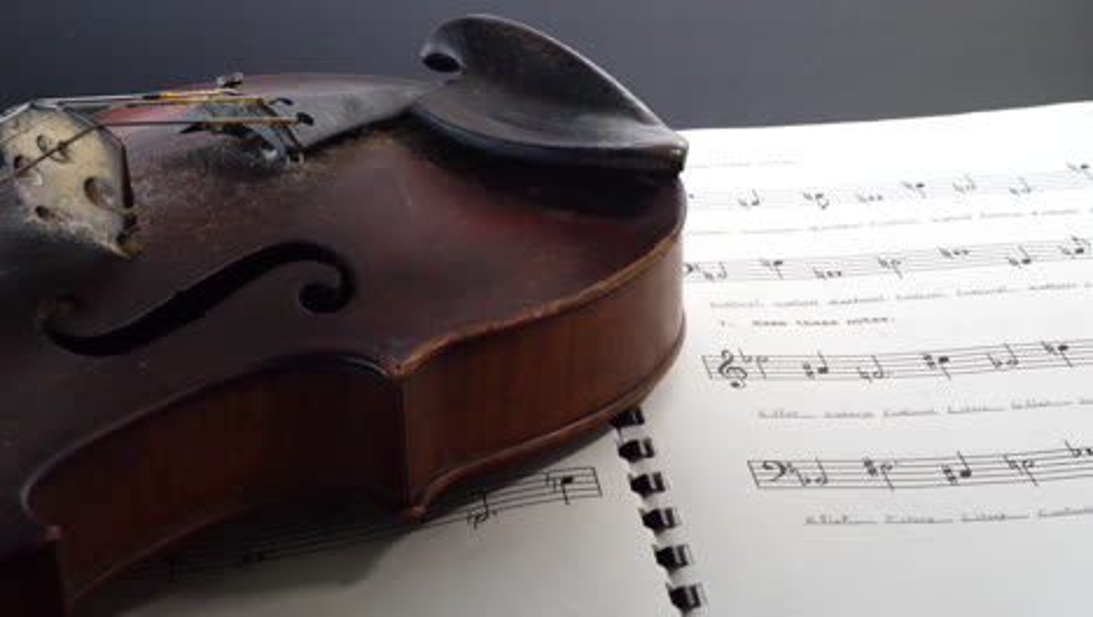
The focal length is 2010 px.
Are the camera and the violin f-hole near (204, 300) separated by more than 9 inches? yes
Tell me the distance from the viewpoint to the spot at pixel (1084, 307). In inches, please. Maybe 22.2 inches.
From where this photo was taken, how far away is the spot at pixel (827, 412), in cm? Approximately 52.4 centimetres.
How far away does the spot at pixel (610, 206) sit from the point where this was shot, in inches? It's 19.7 inches away.
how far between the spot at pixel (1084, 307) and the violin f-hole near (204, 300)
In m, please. They're about 0.252 metres apart.
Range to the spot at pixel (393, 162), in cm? That's 51.0 centimetres.
